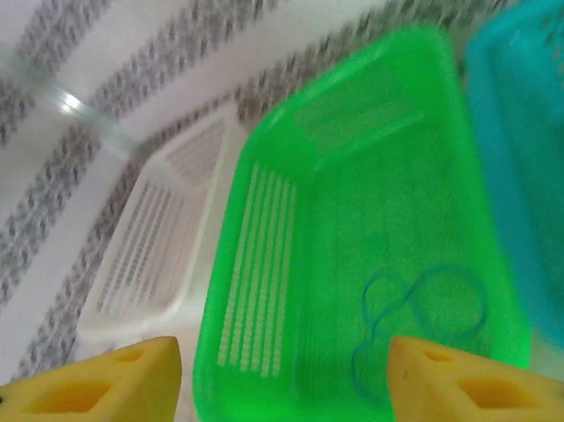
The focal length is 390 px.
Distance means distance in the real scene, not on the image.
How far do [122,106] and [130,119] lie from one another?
37 mm

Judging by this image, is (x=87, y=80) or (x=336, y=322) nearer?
(x=336, y=322)

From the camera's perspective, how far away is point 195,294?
42.3 cm

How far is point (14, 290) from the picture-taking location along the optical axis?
65.6 centimetres

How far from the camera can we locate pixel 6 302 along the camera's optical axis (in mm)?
647

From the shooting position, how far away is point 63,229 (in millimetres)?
724

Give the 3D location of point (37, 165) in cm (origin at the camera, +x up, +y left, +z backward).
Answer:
(8.3, 45.0, -70.6)

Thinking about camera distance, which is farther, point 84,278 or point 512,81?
point 84,278

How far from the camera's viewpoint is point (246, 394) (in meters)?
0.343

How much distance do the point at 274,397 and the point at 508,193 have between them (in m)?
0.267

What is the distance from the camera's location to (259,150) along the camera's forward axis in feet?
1.596

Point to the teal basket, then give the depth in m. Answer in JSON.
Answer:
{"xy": [518, 217], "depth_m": 0.208}

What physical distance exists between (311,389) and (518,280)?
23.1 centimetres

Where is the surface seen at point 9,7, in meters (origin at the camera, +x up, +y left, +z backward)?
(0.313, 0.418, -0.587)

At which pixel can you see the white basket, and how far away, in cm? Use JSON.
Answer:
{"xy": [156, 256], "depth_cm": 65.9}

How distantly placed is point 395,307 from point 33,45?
2.325ft

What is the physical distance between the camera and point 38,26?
60.7cm

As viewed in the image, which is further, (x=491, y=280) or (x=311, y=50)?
(x=311, y=50)

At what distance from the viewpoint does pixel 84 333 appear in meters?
0.521
